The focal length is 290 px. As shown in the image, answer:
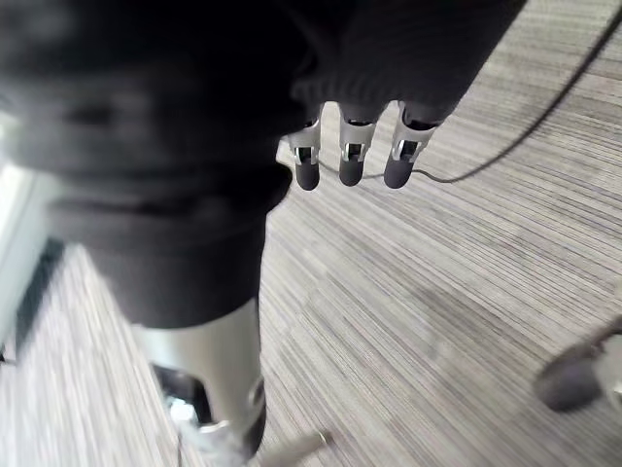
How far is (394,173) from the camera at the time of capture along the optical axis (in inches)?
6.73

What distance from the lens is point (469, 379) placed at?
0.542 meters

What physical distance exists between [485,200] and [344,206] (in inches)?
12.93

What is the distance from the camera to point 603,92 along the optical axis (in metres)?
0.499

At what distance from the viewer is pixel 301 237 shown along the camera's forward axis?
0.872m

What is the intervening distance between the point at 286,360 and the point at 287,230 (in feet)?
1.246

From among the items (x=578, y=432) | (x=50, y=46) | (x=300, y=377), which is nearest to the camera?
(x=50, y=46)

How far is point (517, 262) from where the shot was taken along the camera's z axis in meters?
0.536

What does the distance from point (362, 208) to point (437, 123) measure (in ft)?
2.155

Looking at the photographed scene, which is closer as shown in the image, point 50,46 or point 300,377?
point 50,46

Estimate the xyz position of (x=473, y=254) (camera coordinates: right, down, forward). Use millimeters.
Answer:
(338, 19, 582)

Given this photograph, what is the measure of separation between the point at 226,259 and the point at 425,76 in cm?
6.8

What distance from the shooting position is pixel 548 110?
1.796 feet

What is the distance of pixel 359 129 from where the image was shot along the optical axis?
136mm

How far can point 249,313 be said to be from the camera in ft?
0.236

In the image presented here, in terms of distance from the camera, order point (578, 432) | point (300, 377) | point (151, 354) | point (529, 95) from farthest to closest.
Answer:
point (300, 377) > point (529, 95) > point (578, 432) > point (151, 354)

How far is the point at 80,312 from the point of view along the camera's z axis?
124.6 centimetres

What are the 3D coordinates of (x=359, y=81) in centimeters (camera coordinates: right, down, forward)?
(1.4, -4.2, 7.5)

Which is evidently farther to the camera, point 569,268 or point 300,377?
point 300,377

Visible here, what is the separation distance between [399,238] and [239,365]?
25.81 inches

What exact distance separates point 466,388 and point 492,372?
0.056 meters

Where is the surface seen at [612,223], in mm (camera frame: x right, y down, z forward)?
(499, -35, 464)

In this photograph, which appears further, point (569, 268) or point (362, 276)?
point (362, 276)
